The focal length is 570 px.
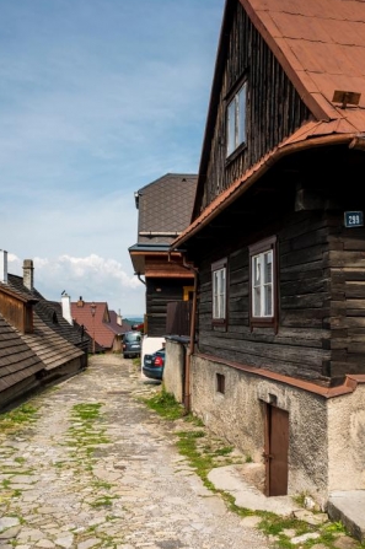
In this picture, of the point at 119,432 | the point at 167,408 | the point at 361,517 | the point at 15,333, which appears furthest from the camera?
the point at 15,333

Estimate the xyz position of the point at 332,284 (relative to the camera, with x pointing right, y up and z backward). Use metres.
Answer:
(1.66, -0.11, -6.31)

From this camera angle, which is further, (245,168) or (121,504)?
(245,168)

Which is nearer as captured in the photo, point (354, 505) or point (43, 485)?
point (354, 505)

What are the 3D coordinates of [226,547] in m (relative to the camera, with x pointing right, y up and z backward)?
(0.44, -2.70, -5.58)

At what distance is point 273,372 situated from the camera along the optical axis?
315 inches

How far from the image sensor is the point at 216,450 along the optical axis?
9860mm

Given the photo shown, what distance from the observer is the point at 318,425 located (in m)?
6.21

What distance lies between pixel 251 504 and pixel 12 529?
2742mm

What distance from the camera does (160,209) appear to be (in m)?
23.9

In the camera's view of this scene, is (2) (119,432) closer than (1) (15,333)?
Yes

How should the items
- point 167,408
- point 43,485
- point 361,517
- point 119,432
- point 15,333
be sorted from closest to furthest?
point 361,517 < point 43,485 < point 119,432 < point 167,408 < point 15,333

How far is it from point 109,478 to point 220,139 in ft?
22.4

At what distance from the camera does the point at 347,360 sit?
20.6 ft

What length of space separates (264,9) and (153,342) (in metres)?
15.5

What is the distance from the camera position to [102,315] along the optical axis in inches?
2470

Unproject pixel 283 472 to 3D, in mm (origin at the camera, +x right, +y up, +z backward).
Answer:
(1368, -2686, -7696)

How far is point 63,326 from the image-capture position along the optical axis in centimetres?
3262

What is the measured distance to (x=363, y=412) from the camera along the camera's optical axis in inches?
239

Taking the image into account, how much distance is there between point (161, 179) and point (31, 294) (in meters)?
9.06

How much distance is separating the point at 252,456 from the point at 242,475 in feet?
2.47

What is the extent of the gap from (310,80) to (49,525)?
19.9 ft

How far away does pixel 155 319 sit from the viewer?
22.2 m
